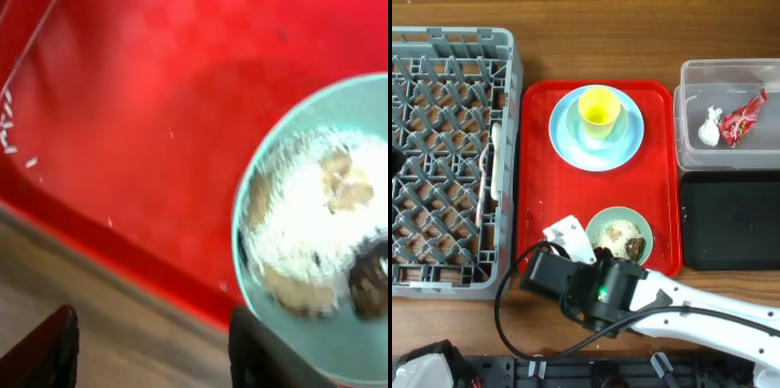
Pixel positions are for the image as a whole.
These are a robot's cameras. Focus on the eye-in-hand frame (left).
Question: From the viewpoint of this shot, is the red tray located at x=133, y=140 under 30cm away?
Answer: yes

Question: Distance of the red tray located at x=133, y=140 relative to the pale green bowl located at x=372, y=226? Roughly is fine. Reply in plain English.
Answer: It's about 13cm.

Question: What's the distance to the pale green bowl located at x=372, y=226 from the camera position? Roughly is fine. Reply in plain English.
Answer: 19cm.

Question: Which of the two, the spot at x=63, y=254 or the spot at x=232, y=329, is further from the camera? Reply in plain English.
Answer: The spot at x=63, y=254, I'd say.

